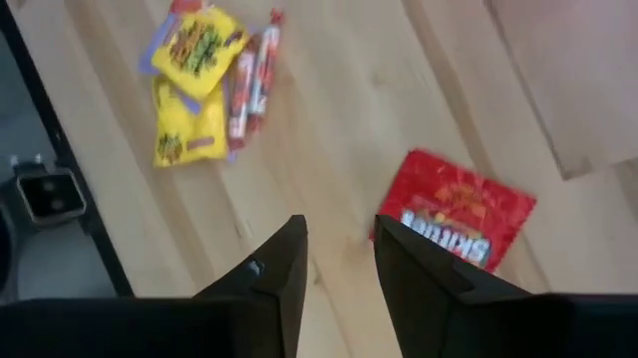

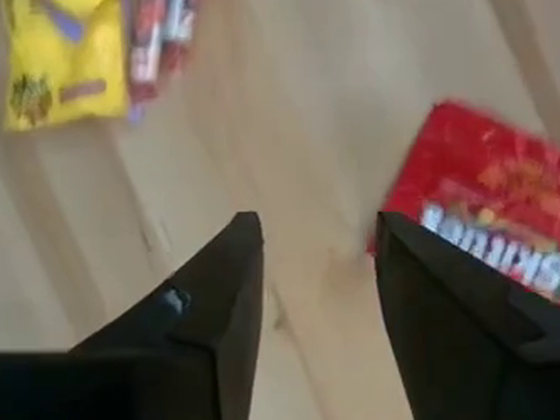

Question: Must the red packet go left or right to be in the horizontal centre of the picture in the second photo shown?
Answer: Left

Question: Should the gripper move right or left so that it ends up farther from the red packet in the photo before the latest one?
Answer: Left

